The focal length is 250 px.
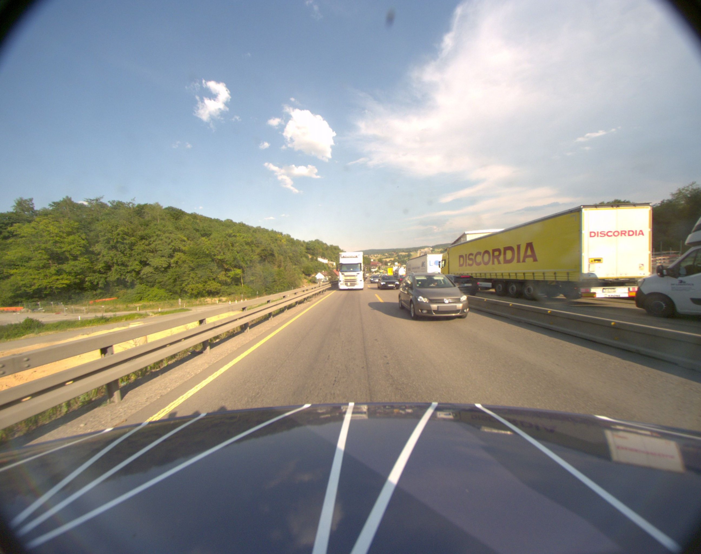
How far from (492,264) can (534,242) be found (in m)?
3.75

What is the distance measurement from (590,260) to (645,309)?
2.47 meters

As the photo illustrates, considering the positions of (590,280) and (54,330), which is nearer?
(590,280)

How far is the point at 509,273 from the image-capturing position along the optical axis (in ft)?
45.1

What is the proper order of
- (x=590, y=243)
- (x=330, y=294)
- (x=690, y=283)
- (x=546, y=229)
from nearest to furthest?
(x=690, y=283), (x=590, y=243), (x=546, y=229), (x=330, y=294)

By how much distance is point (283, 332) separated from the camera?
7.48 meters

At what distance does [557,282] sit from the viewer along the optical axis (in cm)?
1068

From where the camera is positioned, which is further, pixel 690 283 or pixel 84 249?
pixel 84 249

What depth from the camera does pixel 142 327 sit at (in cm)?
2387

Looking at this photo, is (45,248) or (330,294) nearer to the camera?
(330,294)

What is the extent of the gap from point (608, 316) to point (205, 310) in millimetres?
71587

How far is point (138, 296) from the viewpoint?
74.2 m

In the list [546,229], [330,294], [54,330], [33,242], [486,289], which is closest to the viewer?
[546,229]

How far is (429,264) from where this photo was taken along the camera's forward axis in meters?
30.1

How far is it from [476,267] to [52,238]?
98184mm

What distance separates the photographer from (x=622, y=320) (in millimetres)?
7983

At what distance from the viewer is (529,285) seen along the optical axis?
1238cm

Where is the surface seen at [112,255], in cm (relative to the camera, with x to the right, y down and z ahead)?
(-6933, -694, 7123)

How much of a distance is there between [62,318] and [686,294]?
9278 cm

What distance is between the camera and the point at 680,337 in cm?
580

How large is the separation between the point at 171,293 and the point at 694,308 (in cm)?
9771

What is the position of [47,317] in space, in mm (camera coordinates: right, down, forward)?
(-71763, 8779, 58017)

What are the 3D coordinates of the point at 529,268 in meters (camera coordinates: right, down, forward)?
(8.91, -0.58, 12.32)
